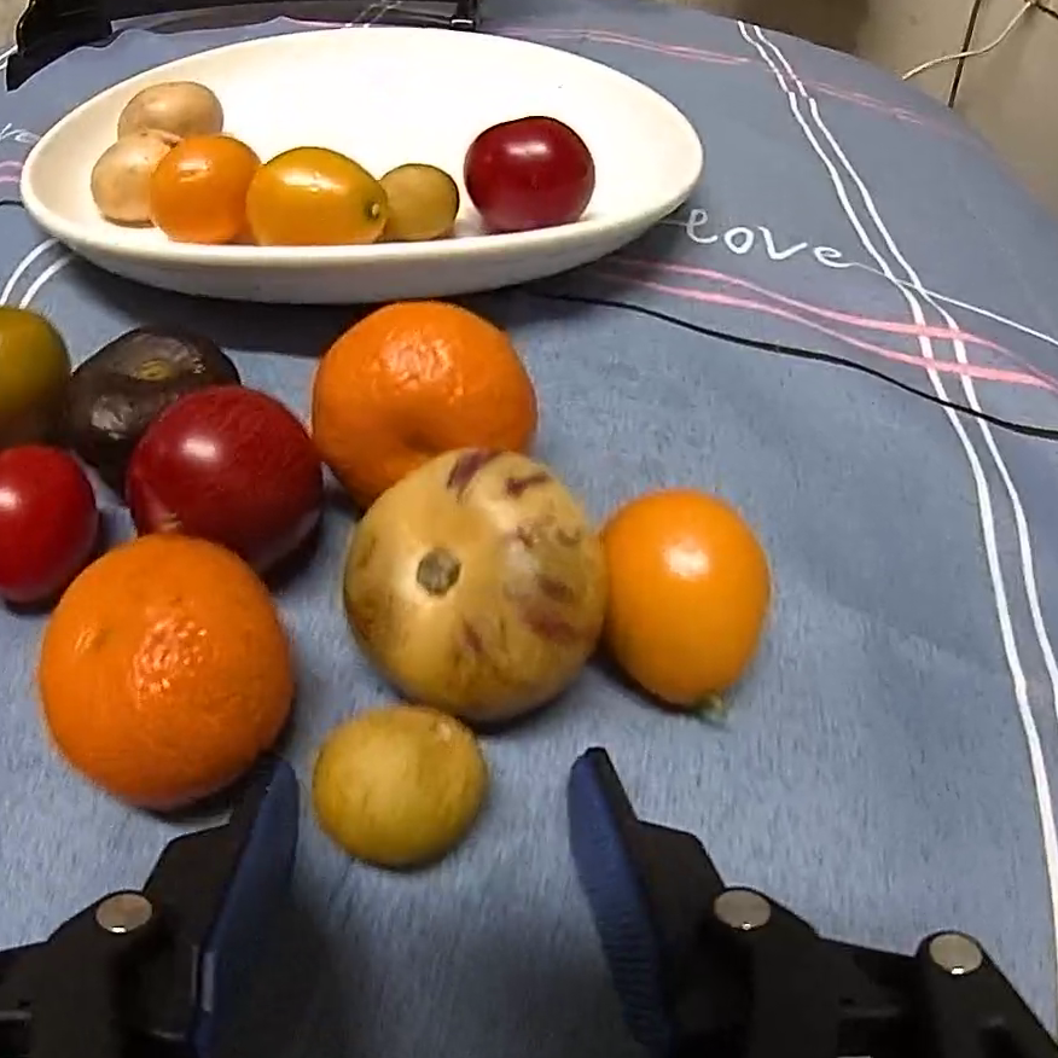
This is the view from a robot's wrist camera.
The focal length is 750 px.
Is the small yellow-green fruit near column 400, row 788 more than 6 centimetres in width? nope
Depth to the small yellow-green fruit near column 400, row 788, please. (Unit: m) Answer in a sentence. In camera coordinates, the small yellow-green fruit near column 400, row 788 has a depth of 0.104 metres.
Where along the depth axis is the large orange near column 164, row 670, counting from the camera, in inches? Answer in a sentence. From the viewpoint of this photo, the large orange near column 164, row 670 is 4.0 inches away.
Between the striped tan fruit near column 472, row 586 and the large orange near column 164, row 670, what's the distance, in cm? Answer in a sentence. The striped tan fruit near column 472, row 586 and the large orange near column 164, row 670 are 4.8 centimetres apart.
